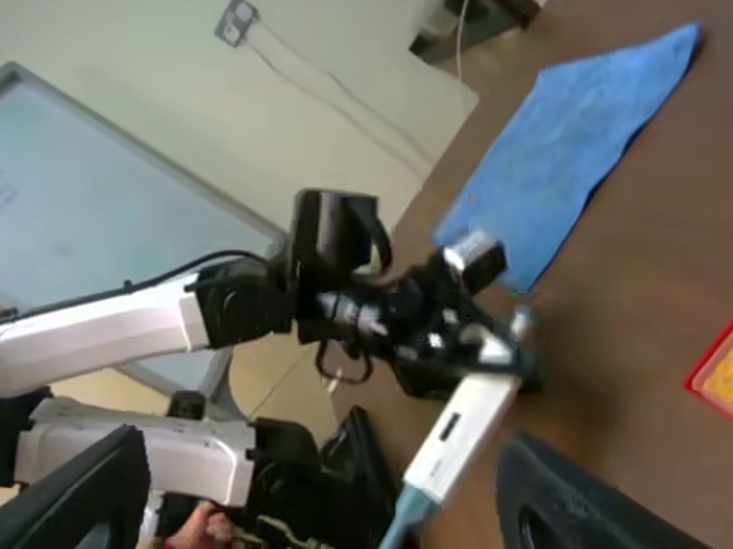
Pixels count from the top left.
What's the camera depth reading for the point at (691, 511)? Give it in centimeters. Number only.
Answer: 29.6
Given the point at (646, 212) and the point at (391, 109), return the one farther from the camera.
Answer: point at (391, 109)
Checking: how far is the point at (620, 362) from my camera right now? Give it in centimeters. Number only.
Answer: 39.0
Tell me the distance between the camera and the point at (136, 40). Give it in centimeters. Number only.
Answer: 153.8
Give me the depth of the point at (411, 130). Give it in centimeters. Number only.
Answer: 184.0
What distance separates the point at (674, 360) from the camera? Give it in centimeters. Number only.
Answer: 35.5
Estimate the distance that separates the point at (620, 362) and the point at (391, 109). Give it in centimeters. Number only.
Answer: 156.0
